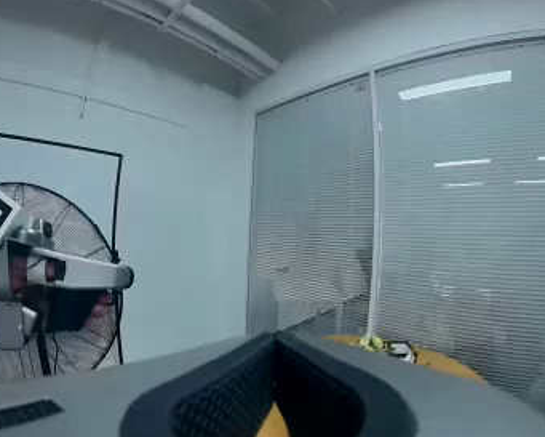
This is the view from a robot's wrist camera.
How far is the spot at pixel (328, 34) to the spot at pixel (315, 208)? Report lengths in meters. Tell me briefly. About 1.41m, straight-line.
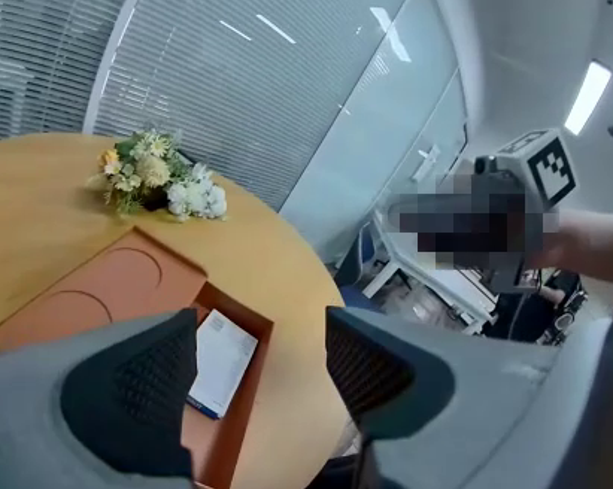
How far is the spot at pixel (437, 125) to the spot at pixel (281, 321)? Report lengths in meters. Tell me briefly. About 2.51m, straight-line.
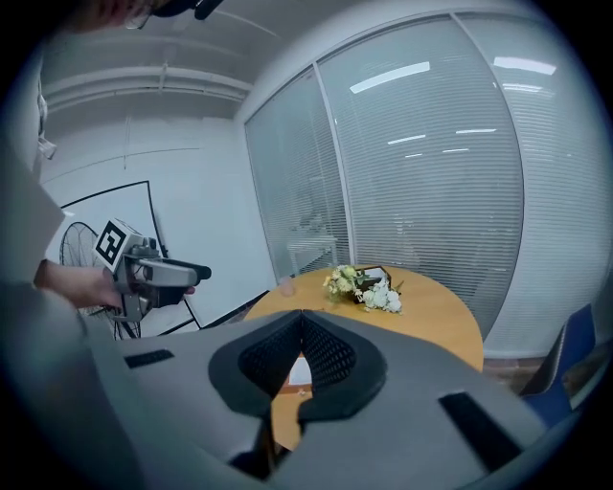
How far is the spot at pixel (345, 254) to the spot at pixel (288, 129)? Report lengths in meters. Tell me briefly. About 1.19m, straight-line.
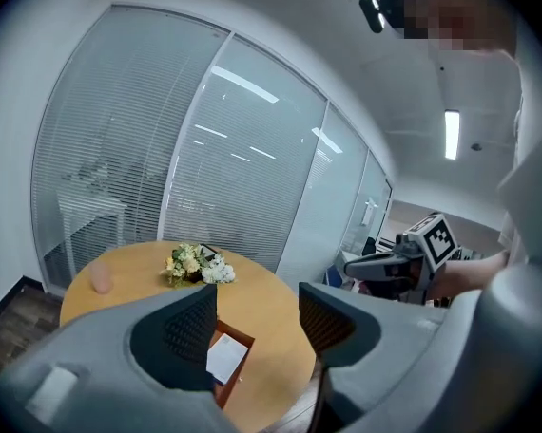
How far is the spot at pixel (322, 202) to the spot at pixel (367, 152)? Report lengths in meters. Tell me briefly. About 1.26m, straight-line.
